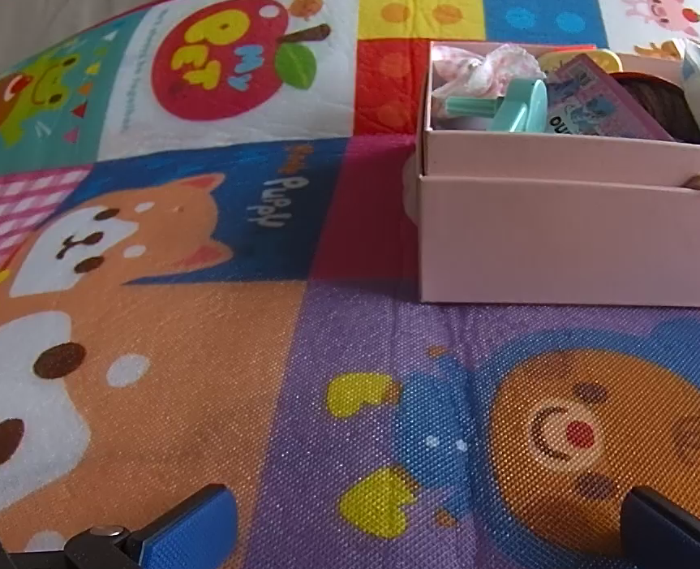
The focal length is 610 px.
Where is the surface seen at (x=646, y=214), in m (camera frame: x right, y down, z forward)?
(0.105, -0.027, 0.199)

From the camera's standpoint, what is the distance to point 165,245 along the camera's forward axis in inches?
11.64

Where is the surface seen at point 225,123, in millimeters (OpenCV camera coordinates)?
(-95, -121, 439)

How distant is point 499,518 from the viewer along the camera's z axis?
147mm

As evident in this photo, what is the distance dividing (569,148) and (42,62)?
0.515 metres

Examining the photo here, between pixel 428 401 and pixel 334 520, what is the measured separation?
0.053 metres

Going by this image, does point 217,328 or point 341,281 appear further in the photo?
point 341,281

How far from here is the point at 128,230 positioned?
0.316m

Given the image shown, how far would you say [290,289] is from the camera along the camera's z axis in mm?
250

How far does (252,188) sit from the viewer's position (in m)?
0.348

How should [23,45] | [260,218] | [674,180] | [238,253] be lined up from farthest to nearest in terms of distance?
[23,45], [260,218], [238,253], [674,180]

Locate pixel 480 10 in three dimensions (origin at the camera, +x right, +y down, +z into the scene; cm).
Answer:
(9.9, -22.5, 45.1)

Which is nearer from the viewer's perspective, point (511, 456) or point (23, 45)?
point (511, 456)

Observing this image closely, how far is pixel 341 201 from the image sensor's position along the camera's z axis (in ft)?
1.056

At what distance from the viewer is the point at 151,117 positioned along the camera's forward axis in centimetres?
44.9

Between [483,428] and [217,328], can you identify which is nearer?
[483,428]

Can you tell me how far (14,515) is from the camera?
0.510ft

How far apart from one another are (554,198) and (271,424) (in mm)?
121

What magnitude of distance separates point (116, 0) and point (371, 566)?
124.2 cm

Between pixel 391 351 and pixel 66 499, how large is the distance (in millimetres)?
120

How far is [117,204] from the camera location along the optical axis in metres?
0.356

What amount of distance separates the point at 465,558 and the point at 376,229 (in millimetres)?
180

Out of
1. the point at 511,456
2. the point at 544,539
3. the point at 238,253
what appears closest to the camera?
the point at 544,539
